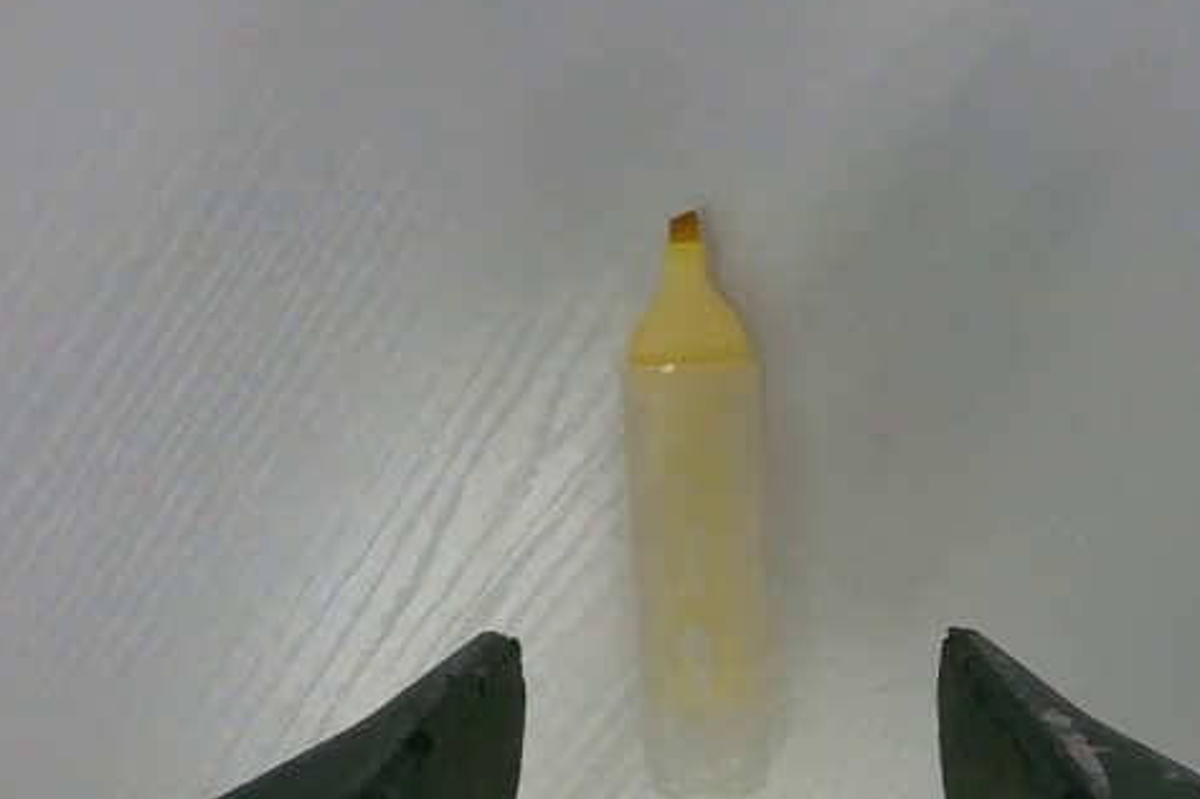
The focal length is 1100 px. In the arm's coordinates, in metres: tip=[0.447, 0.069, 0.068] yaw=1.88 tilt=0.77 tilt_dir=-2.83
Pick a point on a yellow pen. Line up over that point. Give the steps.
Yellow pen: pixel (691, 381)
Where the gripper would land: (734, 593)
Error right in the image ≈ -0.007 m
Error up in the image ≈ 0.037 m
Image right, in the arm's axes = (cos(yaw), sin(yaw)) = (cos(1.88), sin(1.88)) = (-0.304, 0.953)
Image up, in the arm's axes = (-sin(yaw), cos(yaw)) = (-0.953, -0.304)
Move = error right * image right + error up * image up = -0.007 * (-0.304, 0.953) + 0.037 * (-0.953, -0.304) = (-0.033, -0.018) m
Goal = tip + move = (0.447, 0.069) + (-0.033, -0.018) = (0.414, 0.051) m
Length of the move = sqrt((-0.033)^2 + (-0.018)^2) = 0.038 m
Lined up before the move (within 0.02 m)? 0.038 >= 0.02, so no
